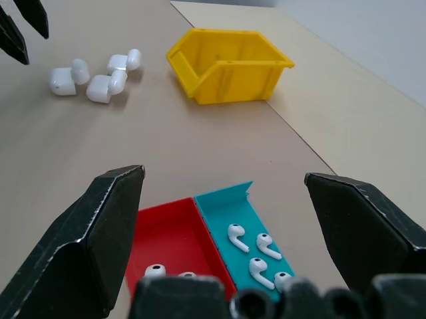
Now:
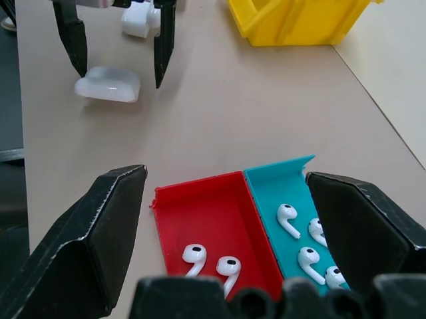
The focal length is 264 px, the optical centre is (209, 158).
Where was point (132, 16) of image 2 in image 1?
[96, 86]
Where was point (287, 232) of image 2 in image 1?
[237, 248]
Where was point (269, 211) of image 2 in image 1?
[221, 232]
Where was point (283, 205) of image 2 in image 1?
[231, 225]
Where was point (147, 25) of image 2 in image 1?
[109, 93]
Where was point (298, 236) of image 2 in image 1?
[247, 249]
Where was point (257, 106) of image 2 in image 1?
[205, 149]
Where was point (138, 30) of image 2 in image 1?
[101, 97]
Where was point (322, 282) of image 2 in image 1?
[271, 287]
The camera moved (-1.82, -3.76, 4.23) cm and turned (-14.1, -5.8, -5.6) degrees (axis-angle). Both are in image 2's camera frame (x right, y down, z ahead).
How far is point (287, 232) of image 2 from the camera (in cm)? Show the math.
Match in image 1: (237, 248)
Lens distortion: small
Corrected for the turn = (237, 248) rotated by (14.1, 5.8, 5.6) degrees = (257, 184)
Shift in y = 184 - 232 = -48 px
Pixels from centre = 184 - 158 = 26 px
Depth = (focal length * move down - pixels from centre * move ahead) / shift = (264 * (-3.76) - 26 * 4.23) / (-48) = (-992.64 - 109.98) / (-48) = -1102.62 / (-48) = 23.0 cm
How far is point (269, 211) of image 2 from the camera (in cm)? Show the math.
Match in image 1: (221, 232)
Lens distortion: small
Corrected for the turn = (221, 232) rotated by (14.1, 5.8, 5.6) degrees = (243, 168)
Shift in y = 168 - 211 = -43 px
Pixels from centre = 168 - 158 = 10 px
Depth = (focal length * move down - pixels from centre * move ahead) / shift = (264 * (-3.76) - 10 * 4.23) / (-43) = (-992.64 - 42.3) / (-43) = -1034.94 / (-43) = 24.1 cm
